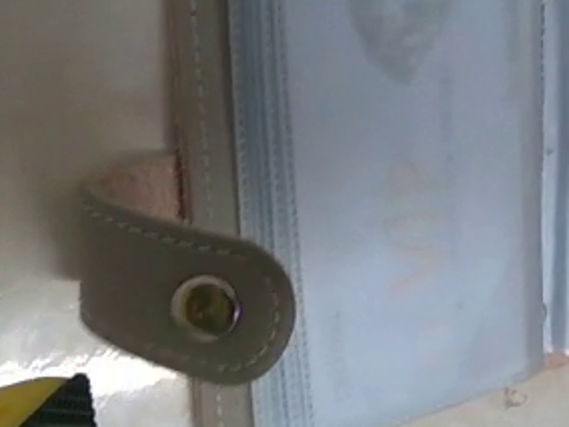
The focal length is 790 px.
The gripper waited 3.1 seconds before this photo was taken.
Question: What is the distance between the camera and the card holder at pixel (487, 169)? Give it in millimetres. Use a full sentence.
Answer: From where the picture was taken, the card holder at pixel (487, 169) is about 157 mm away.

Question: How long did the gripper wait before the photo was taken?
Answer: The gripper waited 3.1 seconds.

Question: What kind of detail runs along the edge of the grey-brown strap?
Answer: A line of light-coloured stitching runs along its edge.

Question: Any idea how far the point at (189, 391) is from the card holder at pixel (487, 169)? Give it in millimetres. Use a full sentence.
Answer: The distance of the point at (189, 391) from the card holder at pixel (487, 169) is about 72 mm.

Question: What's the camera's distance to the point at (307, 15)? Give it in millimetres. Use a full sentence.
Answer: The point at (307, 15) has a depth from the camera of 133 mm.

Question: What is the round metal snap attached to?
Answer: The snap is on the rounded end of the grey-brown strap.

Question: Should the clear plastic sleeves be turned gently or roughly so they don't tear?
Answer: Gently

